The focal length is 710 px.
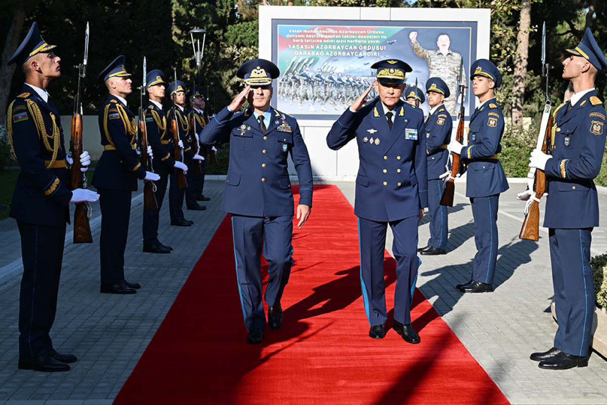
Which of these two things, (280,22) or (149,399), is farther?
(280,22)

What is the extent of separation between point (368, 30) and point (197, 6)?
19.8 m

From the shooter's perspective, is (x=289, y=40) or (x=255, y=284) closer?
(x=255, y=284)

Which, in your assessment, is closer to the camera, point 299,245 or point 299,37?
point 299,245

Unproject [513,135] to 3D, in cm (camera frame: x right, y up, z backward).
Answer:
(659, 210, -2222)

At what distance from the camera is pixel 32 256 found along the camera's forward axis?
5066 millimetres

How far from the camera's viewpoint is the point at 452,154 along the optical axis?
804 cm

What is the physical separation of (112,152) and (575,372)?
196 inches

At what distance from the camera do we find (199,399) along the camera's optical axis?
15.1 ft

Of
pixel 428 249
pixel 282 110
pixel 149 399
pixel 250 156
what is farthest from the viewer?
pixel 282 110

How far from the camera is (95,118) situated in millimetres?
28938

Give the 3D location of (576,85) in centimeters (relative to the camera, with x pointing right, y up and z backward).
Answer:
(200, 85, -520)

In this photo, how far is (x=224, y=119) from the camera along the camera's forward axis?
564 centimetres

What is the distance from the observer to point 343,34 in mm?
21000

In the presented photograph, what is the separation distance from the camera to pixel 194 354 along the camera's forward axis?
216 inches

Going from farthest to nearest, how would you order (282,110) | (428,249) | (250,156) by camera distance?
(282,110) → (428,249) → (250,156)

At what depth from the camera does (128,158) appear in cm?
739

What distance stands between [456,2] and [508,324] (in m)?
26.8

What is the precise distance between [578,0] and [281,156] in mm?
33097

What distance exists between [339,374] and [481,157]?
3.51 metres

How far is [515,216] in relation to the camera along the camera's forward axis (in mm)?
13672

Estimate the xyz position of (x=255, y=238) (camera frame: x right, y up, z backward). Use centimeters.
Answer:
(-40, -29, -580)

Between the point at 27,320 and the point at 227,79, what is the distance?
34.0 meters
